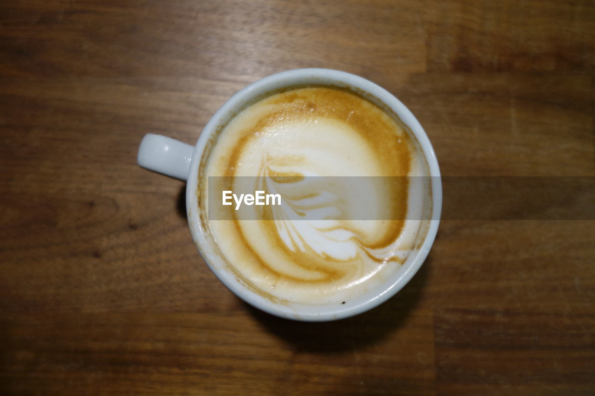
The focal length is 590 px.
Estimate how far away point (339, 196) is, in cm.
23.6
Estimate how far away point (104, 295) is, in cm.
27.7
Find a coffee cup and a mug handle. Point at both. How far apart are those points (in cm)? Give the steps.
Coffee cup: at (293, 159), depth ≈ 23.9 cm
Mug handle: at (165, 156), depth ≈ 23.2 cm
Gap across the image ≈ 5.0 cm
Depth gap = 23.9 − 23.2 = 0.7 cm
Straight-line distance = √(gap across the image² + depth gap²) = √(5.0² + 0.7²) = 5.0 cm
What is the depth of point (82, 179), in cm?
27.9
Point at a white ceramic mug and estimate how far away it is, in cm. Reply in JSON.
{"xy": [190, 163], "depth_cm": 23.3}
